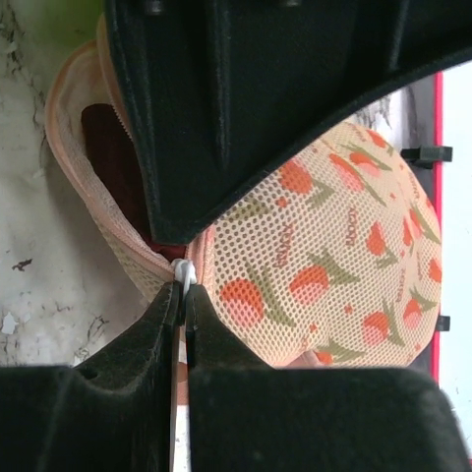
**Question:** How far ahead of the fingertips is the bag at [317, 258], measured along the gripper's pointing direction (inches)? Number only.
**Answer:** 1.9

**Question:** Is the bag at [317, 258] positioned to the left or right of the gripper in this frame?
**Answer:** right

